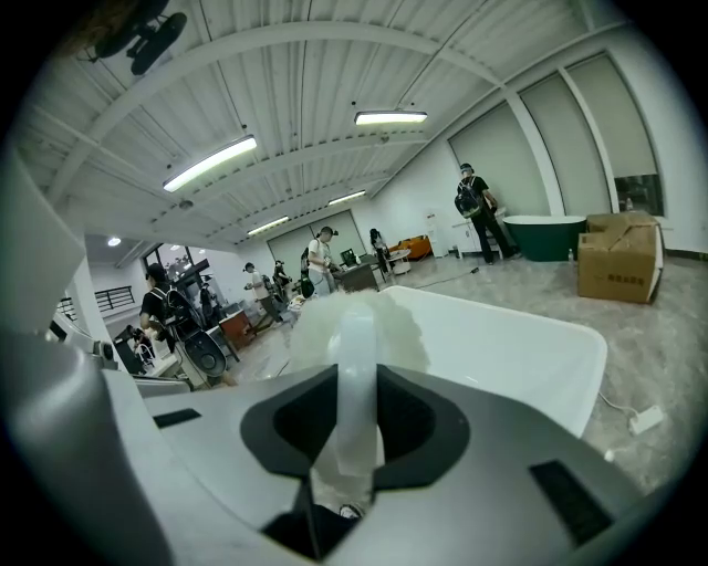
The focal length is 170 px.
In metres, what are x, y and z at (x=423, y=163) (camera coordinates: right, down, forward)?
(1.573, -2.951, 3.367)

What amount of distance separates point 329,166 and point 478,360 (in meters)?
4.00

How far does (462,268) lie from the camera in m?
2.68

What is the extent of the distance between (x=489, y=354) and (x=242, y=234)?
236.11 inches

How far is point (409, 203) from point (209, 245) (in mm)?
5790

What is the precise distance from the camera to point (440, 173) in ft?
10.13

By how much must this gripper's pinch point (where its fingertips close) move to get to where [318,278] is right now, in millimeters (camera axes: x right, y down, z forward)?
(-587, -155, 2338)

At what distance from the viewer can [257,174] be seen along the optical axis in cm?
207.8

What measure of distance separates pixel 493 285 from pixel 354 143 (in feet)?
10.17

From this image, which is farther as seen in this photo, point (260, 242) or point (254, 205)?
point (260, 242)

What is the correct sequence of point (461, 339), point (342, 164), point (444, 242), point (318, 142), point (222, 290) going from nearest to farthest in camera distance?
point (461, 339) < point (318, 142) < point (342, 164) < point (444, 242) < point (222, 290)

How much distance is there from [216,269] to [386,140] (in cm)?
582.5

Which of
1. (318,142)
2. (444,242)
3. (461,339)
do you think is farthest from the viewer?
(444,242)

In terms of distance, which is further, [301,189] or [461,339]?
[301,189]

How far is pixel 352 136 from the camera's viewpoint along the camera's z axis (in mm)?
2320

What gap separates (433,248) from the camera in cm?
402.2

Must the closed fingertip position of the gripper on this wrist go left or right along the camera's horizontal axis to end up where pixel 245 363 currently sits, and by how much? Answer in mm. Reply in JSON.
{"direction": "left", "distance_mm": 1970}

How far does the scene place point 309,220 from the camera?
192.52 inches

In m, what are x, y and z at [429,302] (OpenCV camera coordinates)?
(0.469, 0.114, 1.040)

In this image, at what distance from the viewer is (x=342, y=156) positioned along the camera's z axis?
2912mm

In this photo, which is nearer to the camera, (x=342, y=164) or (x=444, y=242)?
(x=342, y=164)

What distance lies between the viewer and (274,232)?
4.75 meters

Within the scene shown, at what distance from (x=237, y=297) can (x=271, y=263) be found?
1.59 m

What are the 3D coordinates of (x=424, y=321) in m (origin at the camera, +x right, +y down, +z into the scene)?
(0.474, 0.260, 1.137)

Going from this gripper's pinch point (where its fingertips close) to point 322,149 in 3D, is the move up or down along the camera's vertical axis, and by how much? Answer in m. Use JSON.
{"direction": "up", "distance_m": 2.275}

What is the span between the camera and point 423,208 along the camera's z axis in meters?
4.04

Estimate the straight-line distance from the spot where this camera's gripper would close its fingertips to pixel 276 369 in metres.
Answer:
2.36
